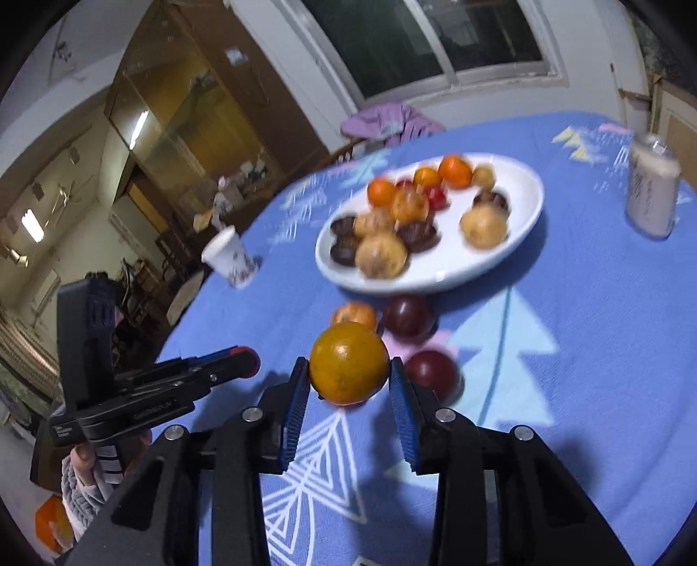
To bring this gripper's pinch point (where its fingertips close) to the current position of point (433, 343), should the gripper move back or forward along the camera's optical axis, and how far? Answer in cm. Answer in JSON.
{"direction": "forward", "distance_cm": 7.0}

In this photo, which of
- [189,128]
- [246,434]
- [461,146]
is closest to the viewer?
[246,434]

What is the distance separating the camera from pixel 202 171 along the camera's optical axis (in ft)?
4.535

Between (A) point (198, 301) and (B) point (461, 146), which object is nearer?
(B) point (461, 146)

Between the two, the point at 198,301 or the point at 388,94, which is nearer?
the point at 198,301

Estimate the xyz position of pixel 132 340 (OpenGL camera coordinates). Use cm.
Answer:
(-272.6, -54.2, -251.4)

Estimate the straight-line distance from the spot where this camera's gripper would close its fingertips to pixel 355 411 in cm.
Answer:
8.1

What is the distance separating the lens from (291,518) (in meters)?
0.148

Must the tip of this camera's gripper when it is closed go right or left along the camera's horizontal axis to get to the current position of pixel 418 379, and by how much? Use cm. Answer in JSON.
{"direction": "right", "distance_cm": 4.0}

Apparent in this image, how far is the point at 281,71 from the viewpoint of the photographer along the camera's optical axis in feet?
3.418

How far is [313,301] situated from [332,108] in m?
1.358

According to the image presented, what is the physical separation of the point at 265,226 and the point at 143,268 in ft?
14.504

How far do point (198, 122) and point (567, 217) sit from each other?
5.309 feet

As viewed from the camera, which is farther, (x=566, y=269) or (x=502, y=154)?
(x=502, y=154)

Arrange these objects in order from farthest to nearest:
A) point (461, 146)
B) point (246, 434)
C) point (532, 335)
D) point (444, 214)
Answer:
point (461, 146), point (444, 214), point (532, 335), point (246, 434)

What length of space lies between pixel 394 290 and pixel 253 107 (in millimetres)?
1256

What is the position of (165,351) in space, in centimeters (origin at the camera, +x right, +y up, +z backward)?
(-34.6, -10.2, -41.0)

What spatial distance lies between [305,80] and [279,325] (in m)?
1.428

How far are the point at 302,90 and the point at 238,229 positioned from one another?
0.870 m

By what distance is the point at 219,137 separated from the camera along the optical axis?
1.136 metres

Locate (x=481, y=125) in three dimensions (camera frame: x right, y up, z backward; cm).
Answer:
(26.1, 34.3, -40.9)

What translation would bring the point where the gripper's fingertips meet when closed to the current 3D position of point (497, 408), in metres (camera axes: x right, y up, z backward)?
(0.093, -0.035, -0.013)

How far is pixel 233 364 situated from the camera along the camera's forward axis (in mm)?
182

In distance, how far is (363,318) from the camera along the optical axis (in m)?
0.213

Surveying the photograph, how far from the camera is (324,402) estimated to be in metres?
0.211

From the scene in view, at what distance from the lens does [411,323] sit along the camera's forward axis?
0.624 ft

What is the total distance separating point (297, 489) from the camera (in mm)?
164
